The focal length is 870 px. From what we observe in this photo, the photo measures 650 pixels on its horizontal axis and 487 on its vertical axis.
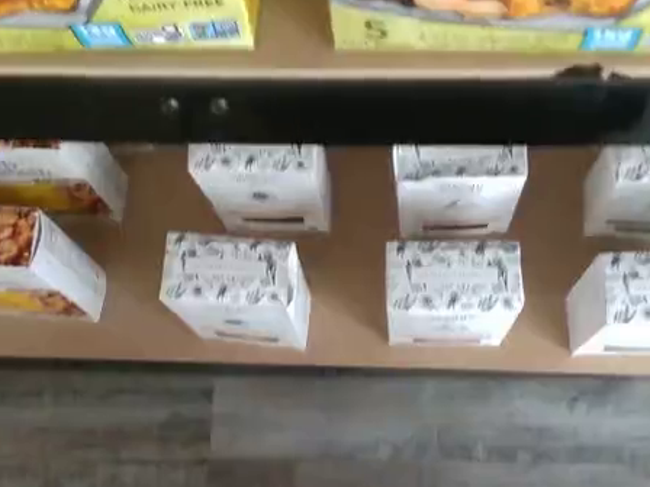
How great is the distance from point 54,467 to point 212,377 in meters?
0.21

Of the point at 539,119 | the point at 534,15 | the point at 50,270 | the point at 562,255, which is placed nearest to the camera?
the point at 534,15

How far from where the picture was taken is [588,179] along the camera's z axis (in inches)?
37.24

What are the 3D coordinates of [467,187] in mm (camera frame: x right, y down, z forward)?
(139, -54, 856)

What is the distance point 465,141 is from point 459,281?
0.41 meters

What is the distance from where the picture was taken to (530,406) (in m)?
0.99

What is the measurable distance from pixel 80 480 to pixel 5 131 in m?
0.71

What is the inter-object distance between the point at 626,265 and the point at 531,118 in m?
0.46

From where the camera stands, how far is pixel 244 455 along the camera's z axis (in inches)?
39.62

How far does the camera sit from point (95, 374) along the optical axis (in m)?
1.05

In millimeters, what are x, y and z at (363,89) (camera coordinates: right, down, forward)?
(15, -61, 348)

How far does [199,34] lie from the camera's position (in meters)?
0.33

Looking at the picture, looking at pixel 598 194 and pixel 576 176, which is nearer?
pixel 598 194

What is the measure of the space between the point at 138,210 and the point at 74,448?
290 millimetres

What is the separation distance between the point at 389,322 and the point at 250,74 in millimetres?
521

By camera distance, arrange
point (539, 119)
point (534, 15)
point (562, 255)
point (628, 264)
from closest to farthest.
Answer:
1. point (534, 15)
2. point (539, 119)
3. point (628, 264)
4. point (562, 255)

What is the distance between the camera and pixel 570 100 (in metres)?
0.35

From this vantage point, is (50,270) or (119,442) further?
(119,442)

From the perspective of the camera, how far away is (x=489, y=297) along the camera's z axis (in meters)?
0.78

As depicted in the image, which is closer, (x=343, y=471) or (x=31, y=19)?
(x=31, y=19)

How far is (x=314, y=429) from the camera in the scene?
1009mm

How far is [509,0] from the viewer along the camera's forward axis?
29.7 centimetres

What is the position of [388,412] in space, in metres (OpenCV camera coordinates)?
(0.074, 0.197, 1.007)
